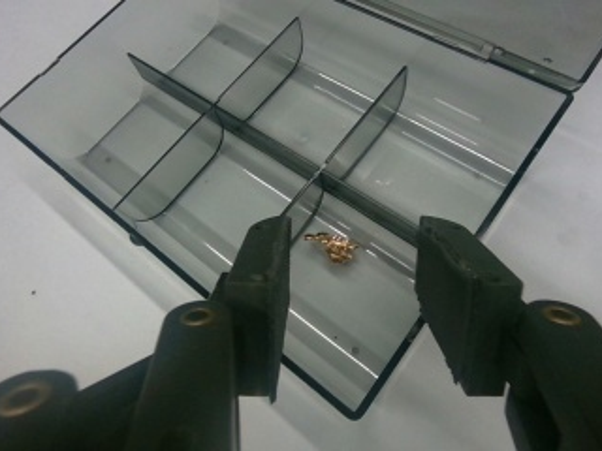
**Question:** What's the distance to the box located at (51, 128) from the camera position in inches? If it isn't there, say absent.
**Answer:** 9

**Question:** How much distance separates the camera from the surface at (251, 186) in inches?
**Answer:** 7

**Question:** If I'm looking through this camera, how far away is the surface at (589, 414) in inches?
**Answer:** 2

